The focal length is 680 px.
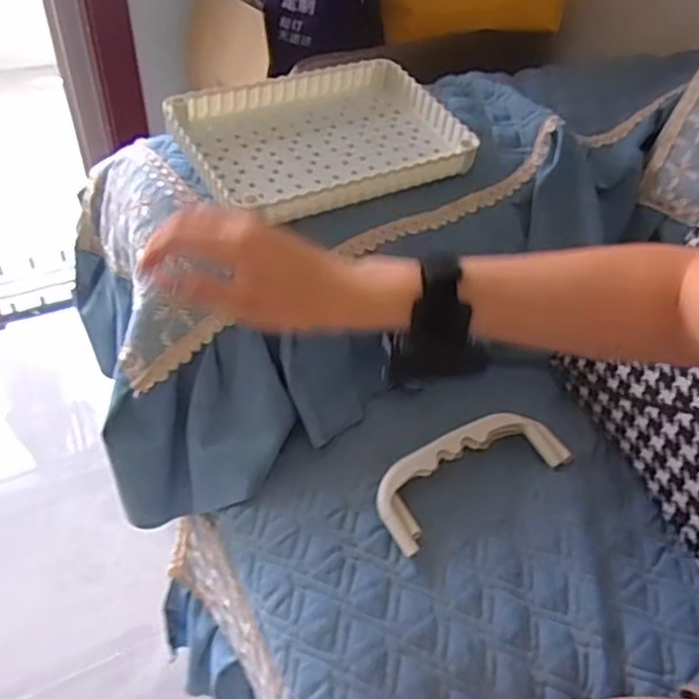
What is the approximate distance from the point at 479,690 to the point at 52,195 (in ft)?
7.132

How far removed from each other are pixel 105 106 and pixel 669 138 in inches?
37.55

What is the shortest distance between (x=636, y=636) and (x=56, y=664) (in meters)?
0.719

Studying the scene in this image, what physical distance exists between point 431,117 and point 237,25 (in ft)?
1.414

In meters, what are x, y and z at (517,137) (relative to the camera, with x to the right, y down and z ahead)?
(0.201, -0.252, 0.796)

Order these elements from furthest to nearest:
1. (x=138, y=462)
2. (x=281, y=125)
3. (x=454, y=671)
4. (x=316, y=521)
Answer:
(x=281, y=125) > (x=138, y=462) > (x=316, y=521) > (x=454, y=671)

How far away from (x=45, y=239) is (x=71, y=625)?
5.290 ft

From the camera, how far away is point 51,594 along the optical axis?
0.959 m

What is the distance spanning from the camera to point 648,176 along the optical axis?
79.2 centimetres

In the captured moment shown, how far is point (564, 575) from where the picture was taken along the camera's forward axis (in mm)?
579

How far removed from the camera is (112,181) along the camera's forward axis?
29.19 inches

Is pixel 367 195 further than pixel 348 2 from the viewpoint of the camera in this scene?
No

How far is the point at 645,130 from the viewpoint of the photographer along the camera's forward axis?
2.659 ft

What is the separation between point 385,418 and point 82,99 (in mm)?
915

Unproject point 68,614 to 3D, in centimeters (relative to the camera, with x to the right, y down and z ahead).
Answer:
(-37.8, 35.7, 93.9)

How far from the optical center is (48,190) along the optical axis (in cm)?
225.4

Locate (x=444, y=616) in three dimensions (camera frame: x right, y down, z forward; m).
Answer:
(0.077, 0.214, 0.549)

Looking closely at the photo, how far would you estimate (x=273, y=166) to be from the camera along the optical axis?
0.708 meters

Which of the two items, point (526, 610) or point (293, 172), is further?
point (293, 172)

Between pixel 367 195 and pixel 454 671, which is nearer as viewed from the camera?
pixel 454 671

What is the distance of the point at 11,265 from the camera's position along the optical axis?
88.38 inches

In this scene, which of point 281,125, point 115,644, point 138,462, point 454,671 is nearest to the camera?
point 454,671

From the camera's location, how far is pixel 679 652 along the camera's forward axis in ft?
1.772
